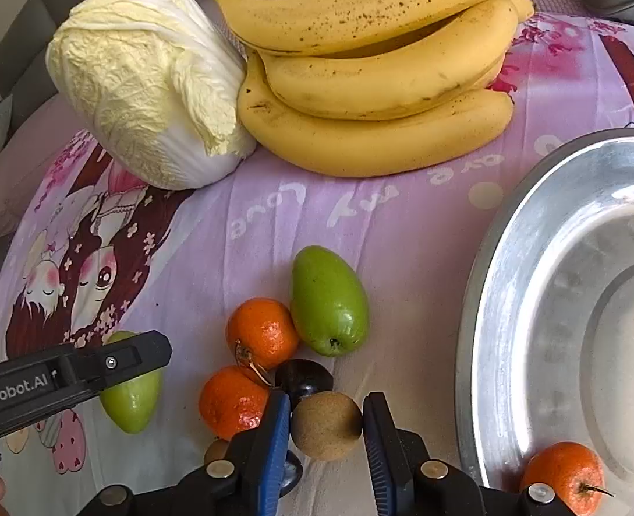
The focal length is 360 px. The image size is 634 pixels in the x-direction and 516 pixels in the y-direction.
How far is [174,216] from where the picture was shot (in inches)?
10.80

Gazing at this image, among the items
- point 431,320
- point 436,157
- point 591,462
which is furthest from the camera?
point 436,157

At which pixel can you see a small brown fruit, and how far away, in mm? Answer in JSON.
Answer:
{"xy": [326, 425], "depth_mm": 109}

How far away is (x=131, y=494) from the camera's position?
6.2 centimetres

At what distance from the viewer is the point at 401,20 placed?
156 millimetres

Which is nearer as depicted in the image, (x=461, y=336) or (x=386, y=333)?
(x=461, y=336)

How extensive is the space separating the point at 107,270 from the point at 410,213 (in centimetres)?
25.6

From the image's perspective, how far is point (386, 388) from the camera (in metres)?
0.157

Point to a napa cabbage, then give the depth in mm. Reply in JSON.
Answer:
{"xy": [147, 83], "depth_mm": 160}

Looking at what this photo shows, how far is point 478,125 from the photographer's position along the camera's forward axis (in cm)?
18.5

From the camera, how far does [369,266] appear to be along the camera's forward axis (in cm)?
18.8

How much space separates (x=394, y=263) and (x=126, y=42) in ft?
0.604

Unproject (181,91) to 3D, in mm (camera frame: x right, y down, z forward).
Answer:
(-68, -87, 160)

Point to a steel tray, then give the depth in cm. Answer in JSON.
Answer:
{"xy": [502, 270], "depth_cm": 13.4}

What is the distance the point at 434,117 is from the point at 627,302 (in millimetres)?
144

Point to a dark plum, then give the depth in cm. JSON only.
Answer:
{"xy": [304, 378], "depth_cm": 15.8}

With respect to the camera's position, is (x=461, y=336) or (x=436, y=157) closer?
(x=461, y=336)

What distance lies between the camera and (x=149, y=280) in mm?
253

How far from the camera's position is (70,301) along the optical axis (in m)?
0.299

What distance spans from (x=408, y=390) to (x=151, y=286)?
0.646 feet

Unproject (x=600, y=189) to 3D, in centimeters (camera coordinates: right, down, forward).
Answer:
(14.4, -4.2, 14.0)
